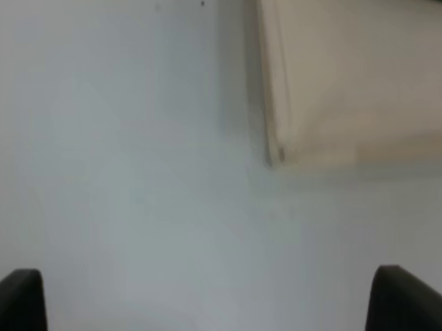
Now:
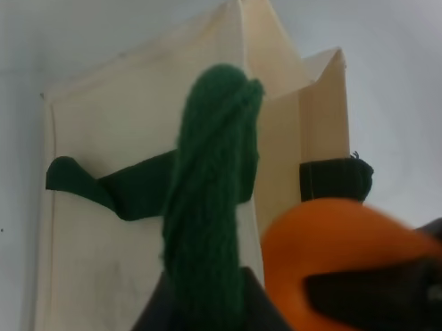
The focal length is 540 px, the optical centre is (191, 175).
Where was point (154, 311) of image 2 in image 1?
on the gripper
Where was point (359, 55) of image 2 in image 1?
out of view
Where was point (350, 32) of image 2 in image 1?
out of view
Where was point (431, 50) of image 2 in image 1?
out of view
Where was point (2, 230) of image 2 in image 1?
out of view
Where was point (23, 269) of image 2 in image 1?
out of view
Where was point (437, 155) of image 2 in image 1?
out of view
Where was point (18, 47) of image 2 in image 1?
out of view
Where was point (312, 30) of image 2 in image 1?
out of view
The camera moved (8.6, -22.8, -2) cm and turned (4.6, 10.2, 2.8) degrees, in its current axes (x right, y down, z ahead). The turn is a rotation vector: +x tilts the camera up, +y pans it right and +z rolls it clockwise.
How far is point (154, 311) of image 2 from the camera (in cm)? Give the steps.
Match in image 1: it moves with the camera, so can't triangulate
Estimated depth ≈ 9.9 cm
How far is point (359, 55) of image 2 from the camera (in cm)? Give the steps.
Match in image 1: out of view, so can't triangulate
Estimated depth ≈ 50.6 cm
